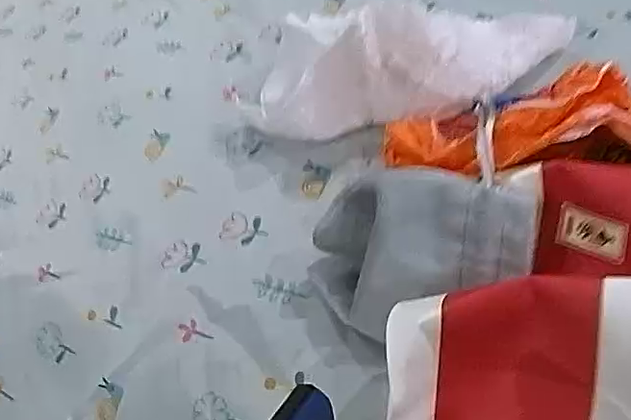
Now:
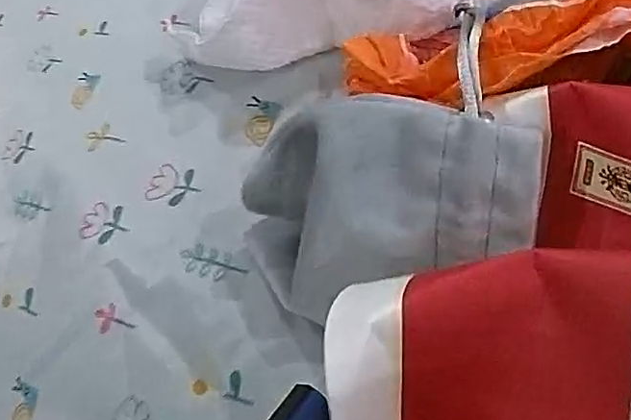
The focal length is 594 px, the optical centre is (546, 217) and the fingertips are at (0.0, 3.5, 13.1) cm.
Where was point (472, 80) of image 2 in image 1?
[487, 159]
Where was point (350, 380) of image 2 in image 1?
[403, 366]
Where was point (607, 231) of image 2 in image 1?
[582, 265]
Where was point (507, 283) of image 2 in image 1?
[512, 299]
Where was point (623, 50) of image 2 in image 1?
[597, 135]
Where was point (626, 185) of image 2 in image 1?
[597, 234]
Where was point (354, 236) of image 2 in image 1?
[402, 268]
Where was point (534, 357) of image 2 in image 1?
[529, 346]
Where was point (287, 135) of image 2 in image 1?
[349, 196]
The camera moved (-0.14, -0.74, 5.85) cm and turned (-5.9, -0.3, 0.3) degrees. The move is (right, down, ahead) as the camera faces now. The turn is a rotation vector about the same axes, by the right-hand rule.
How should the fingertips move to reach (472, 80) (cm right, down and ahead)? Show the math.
In image 1: (487, 159)
Lens distortion: small
Corrected for the turn = (487, 159) rotated by (5.9, 0.3, -0.3) degrees = (489, 97)
Parallax in x = 489 - 472 = 17 px
Pixels from centre = 489 - 546 = -57 px
Depth = (focal length * move right - pixels from centre * move ahead) / parallax = (594 * (-0.14) - (-57) * 5.85) / 17 = (-83.16 - (-333.45)) / 17 = 250.29 / 17 = 14.7 cm
Right of the camera = (x - centre x) * depth / focal length = (472 - 546) * 14.7 / 594 = -1.8 cm
Down from the camera = (y - centre y) * depth / focal length = (80 - 217) * 14.7 / 594 = -3.4 cm
From the fingertips = (right, down, depth) - fingertips = (-1.8, -3.4, 14.7) - (0.0, 3.5, 13.1) = (-1.8, -6.9, 1.6) cm
Between the fingers? no
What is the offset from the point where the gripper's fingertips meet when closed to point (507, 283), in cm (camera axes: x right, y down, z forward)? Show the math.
In image 1: (512, 299)
Lens distortion: small
Corrected for the turn = (512, 299) rotated by (5.9, 0.3, -0.3) degrees = (516, 237)
Parallax in y = 237 - 283 = -46 px
Pixels from centre = 237 - 217 = 20 px
Depth = (focal length * move down - pixels from centre * move ahead) / parallax = (594 * (-0.74) - 20 * 5.85) / (-46) = (-439.56 - 117) / (-46) = -556.56 / (-46) = 12.1 cm
Right of the camera = (x - centre x) * depth / focal length = (507 - 546) * 12.1 / 594 = -0.8 cm
Down from the camera = (y - centre y) * depth / focal length = (283 - 217) * 12.1 / 594 = 1.3 cm
From the fingertips = (right, down, depth) - fingertips = (-0.8, 1.3, 12.1) - (0.0, 3.5, 13.1) = (-0.8, -2.2, -1.0) cm
Between the fingers? no
